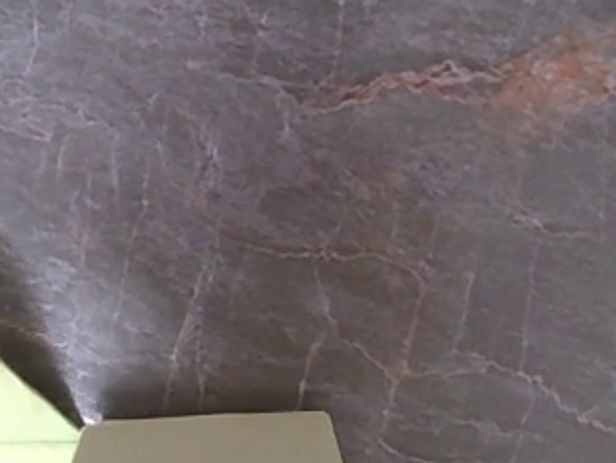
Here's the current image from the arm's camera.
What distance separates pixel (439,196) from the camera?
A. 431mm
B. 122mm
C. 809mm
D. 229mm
B
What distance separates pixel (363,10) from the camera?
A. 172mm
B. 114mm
B
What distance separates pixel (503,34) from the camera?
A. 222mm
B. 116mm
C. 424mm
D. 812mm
B
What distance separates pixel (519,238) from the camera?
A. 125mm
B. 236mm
A
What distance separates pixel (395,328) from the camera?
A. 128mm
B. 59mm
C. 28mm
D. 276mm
A
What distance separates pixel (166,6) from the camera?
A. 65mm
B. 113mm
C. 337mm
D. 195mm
B
